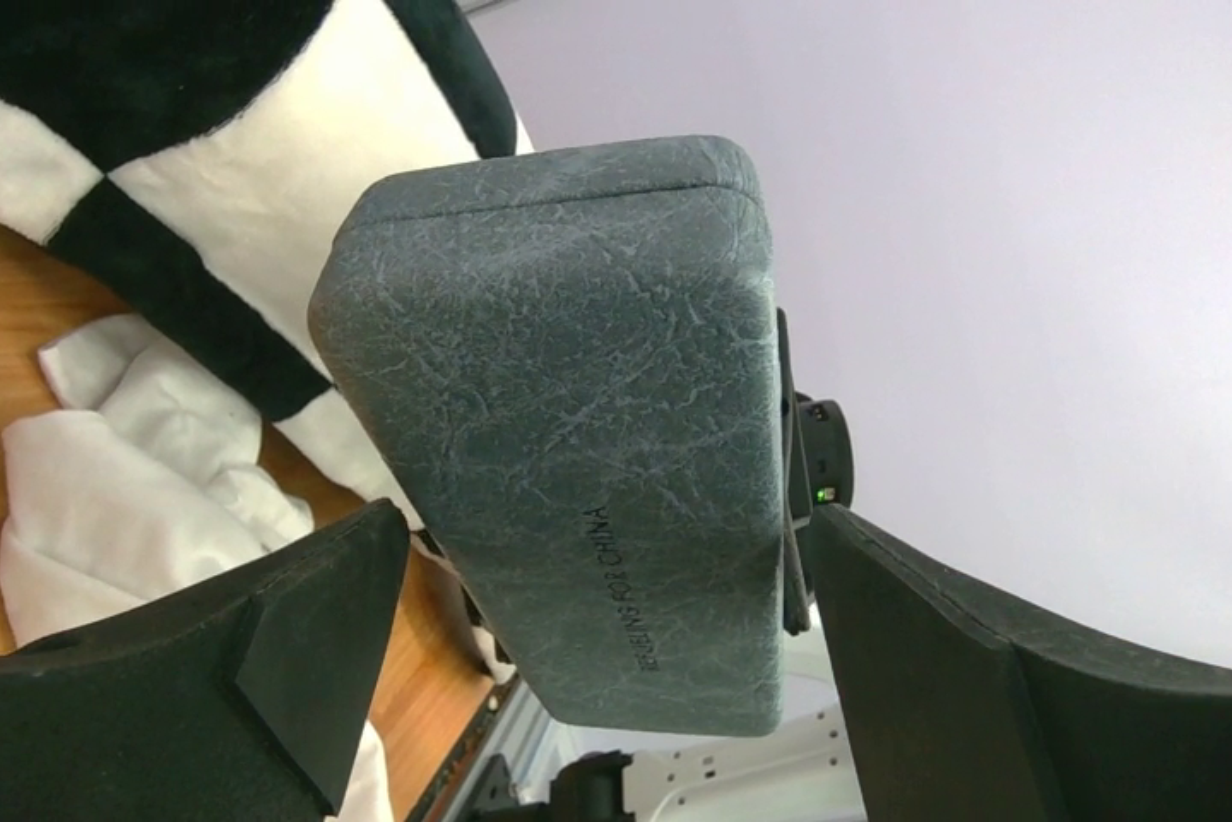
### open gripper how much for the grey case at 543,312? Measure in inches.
about 2.5 inches

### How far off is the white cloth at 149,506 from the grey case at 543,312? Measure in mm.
about 273 millimetres

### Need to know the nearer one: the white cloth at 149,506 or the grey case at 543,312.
the grey case

